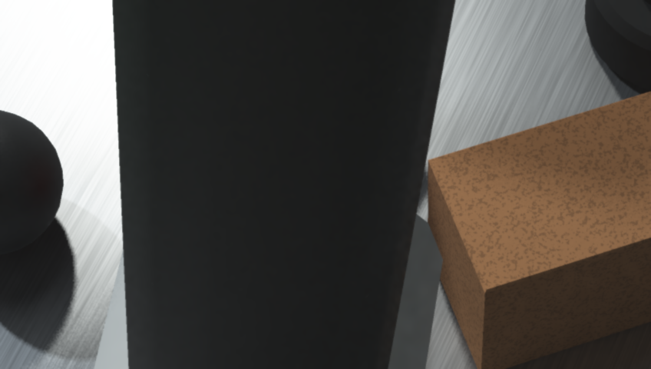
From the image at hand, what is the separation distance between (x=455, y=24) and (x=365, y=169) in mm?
416

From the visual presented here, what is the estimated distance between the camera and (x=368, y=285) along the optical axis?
1.940 ft

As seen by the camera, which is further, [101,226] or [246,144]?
[101,226]

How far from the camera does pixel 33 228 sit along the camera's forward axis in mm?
860

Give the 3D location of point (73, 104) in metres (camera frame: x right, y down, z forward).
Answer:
(-0.104, -0.033, 0.924)

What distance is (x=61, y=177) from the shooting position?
0.868 meters

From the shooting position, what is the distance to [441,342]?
0.860 m

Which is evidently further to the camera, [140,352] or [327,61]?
[140,352]

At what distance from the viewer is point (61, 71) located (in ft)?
3.060

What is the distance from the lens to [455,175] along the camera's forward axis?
2.689 feet

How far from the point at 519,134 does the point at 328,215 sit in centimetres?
29.5

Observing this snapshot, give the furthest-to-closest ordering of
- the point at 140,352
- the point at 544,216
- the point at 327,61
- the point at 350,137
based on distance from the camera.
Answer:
1. the point at 544,216
2. the point at 140,352
3. the point at 350,137
4. the point at 327,61

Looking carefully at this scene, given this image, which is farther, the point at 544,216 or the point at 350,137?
the point at 544,216

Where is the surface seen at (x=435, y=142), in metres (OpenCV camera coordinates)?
(0.045, -0.017, 0.908)

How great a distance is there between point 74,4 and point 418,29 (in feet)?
1.566

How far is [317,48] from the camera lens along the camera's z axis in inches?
18.75

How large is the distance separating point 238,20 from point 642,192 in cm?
37.1

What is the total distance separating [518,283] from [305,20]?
0.346 metres

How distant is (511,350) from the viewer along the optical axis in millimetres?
842

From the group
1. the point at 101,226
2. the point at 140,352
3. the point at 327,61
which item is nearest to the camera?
the point at 327,61

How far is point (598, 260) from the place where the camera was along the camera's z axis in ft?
2.635

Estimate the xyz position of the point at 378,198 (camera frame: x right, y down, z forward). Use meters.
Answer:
(0.013, 0.003, 0.550)

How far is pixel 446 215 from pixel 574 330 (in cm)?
7.0
